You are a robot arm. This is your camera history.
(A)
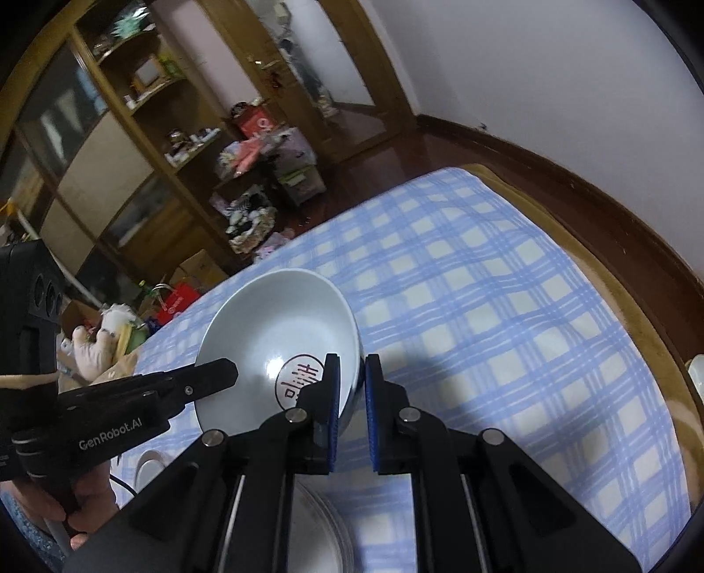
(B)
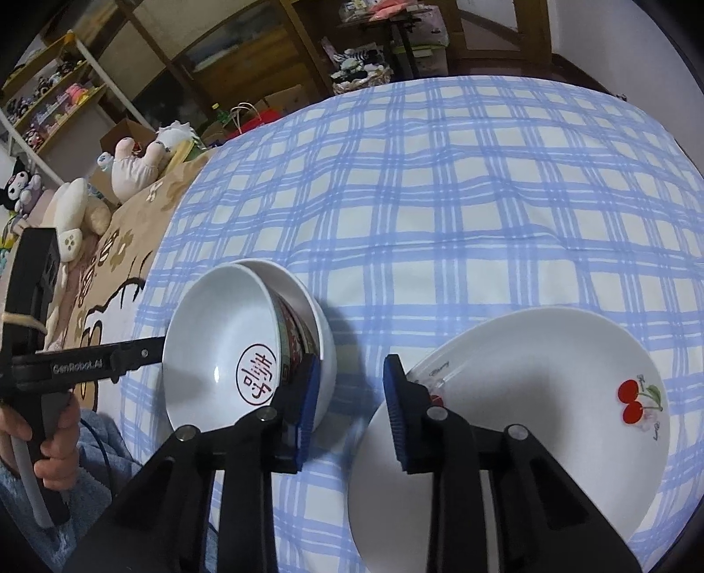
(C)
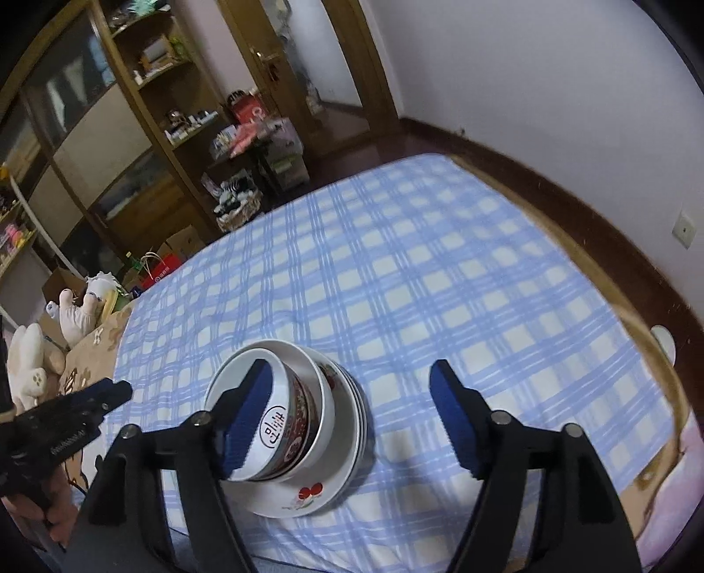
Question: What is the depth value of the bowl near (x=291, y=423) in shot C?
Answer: 0.17 m

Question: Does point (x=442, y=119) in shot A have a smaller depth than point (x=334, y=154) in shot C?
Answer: Yes

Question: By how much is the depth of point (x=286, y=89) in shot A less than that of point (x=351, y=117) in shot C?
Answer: 0.72 m

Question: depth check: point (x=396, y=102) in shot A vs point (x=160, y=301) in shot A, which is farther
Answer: Point (x=396, y=102) in shot A

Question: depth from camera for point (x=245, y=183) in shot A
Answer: 1.45 m

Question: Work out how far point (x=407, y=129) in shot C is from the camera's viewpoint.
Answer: 1.90 m

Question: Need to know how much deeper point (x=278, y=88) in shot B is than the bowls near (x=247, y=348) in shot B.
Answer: 0.91 m

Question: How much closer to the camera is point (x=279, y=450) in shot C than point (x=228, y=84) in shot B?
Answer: 0.90 m

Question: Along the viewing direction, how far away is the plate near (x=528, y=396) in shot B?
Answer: 0.12 m

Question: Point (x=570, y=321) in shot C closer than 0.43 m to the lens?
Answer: Yes

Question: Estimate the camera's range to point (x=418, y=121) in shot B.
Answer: 0.26 m

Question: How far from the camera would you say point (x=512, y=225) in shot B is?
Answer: 0.16 m

